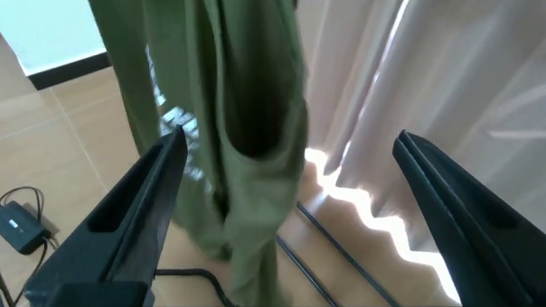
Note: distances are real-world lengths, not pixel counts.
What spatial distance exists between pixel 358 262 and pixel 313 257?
15.7 cm

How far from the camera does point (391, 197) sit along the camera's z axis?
1.04 m

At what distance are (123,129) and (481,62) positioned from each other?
1.35 meters

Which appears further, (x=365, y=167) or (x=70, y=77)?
(x=70, y=77)

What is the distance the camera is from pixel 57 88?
1496 mm

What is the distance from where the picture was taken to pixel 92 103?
1.44 m

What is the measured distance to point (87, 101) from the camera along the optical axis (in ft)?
4.75

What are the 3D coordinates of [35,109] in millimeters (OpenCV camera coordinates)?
(-1147, -212, 1401)

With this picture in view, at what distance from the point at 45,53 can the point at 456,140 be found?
1.82 metres

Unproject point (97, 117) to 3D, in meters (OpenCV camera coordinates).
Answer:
(-0.833, -0.169, 1.384)

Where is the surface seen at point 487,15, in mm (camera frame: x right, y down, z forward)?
(420, -270, 575)

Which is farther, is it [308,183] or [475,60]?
[308,183]

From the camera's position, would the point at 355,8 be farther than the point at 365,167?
No

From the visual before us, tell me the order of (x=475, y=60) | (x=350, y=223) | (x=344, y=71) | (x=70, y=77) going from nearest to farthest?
(x=475, y=60) → (x=344, y=71) → (x=350, y=223) → (x=70, y=77)

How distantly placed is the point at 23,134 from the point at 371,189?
152.7 centimetres

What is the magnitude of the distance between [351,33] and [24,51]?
5.041 feet

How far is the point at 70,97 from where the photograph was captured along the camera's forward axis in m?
1.46

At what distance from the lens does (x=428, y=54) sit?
2.274ft

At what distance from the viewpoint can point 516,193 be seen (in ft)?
2.40

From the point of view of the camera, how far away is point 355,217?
3.716 feet

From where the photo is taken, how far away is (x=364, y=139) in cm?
96.0

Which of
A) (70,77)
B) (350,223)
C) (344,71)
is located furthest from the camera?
(70,77)

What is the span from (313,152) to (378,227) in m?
0.38
